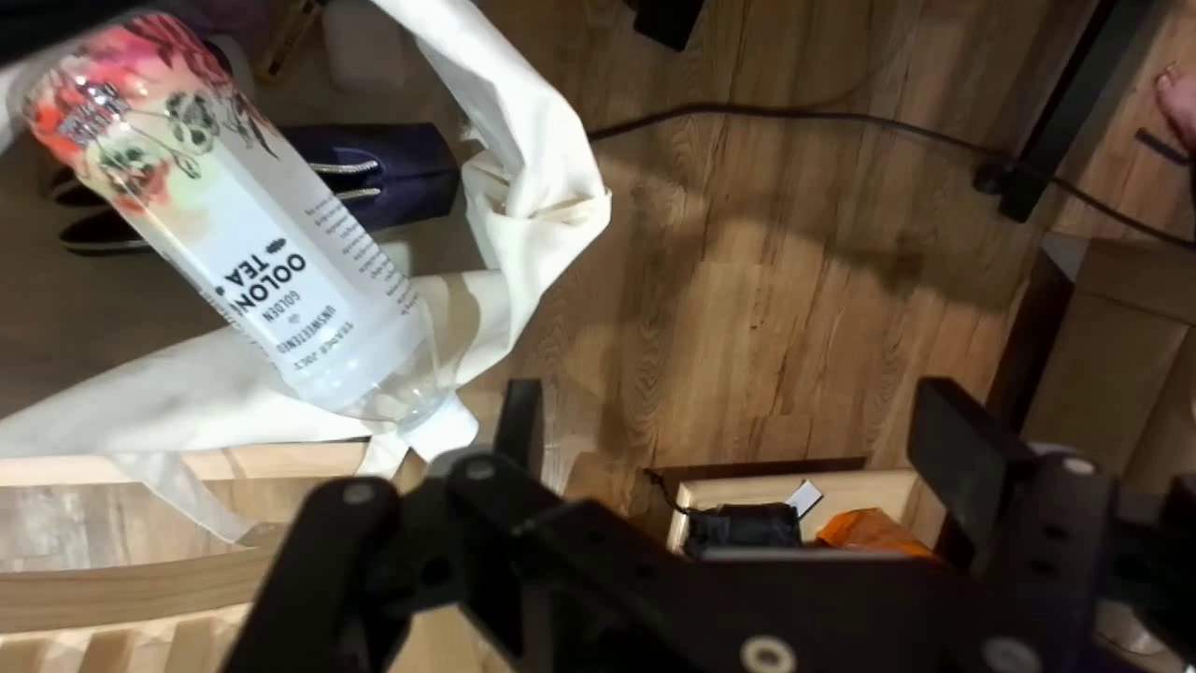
I'd like to know which is nearer the camera: the cloth bag at (197, 398) or the bottle at (143, 118).
=> the bottle
With the gripper opened to 110 millimetres, will the bottle at (143, 118) fit between the fingers? (Y/N)
=> Y
